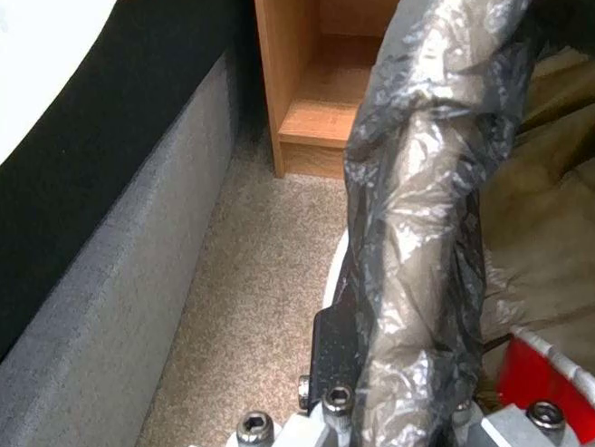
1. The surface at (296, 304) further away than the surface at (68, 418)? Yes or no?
yes
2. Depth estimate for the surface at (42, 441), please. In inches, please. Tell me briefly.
The distance between the lens and the surface at (42, 441) is 14.2 inches.
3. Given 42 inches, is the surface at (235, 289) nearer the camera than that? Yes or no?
yes
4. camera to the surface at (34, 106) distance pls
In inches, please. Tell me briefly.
The range from the camera to the surface at (34, 106) is 10.0 inches.
